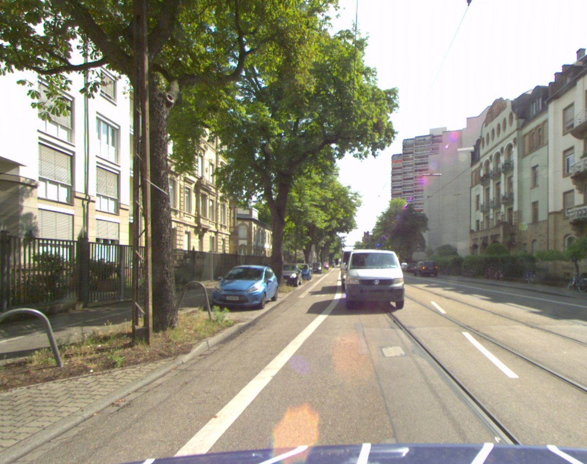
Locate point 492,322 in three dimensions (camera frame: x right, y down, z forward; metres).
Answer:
(5.39, 2.43, 8.70)

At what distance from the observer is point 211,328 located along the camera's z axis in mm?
8932

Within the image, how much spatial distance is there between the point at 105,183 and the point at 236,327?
1712 centimetres

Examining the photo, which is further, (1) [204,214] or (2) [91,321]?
(1) [204,214]

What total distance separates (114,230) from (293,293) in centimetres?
1208

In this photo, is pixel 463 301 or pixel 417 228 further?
pixel 417 228

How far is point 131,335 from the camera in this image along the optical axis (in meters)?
7.97

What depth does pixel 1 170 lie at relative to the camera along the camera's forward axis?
1760 centimetres

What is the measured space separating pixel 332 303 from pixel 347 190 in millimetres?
22074

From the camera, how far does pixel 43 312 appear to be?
34.9 ft

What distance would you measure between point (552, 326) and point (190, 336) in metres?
8.64

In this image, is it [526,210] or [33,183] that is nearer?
[33,183]

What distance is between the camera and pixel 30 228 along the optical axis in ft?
60.5

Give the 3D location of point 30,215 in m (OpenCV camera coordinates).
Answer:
(-10.91, -0.58, 18.45)

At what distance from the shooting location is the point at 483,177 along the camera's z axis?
1639 inches

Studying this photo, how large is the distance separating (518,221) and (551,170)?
672 centimetres

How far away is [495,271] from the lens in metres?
28.4

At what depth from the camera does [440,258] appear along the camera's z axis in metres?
43.1

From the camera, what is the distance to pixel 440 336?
7365mm

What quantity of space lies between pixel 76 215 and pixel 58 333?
1378 centimetres

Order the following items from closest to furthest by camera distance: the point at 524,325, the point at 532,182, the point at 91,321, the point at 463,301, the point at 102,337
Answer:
1. the point at 102,337
2. the point at 524,325
3. the point at 91,321
4. the point at 463,301
5. the point at 532,182

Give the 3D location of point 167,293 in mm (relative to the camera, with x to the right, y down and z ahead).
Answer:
(-2284, 1207, 7477)

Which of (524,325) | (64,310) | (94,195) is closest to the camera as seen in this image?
(524,325)
